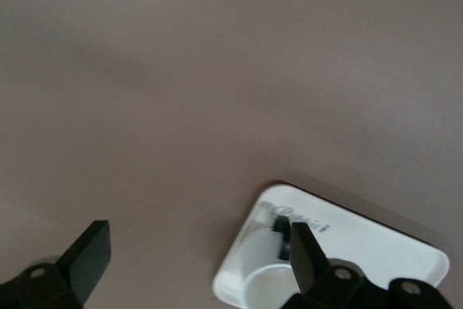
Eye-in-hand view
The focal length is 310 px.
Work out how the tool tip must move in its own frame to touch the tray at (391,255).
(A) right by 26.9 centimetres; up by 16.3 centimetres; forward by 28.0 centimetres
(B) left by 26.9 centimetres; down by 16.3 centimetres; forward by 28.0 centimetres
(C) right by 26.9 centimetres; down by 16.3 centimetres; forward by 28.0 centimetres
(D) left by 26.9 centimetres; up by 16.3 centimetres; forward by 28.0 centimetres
C
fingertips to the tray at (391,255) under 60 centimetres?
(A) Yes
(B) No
A
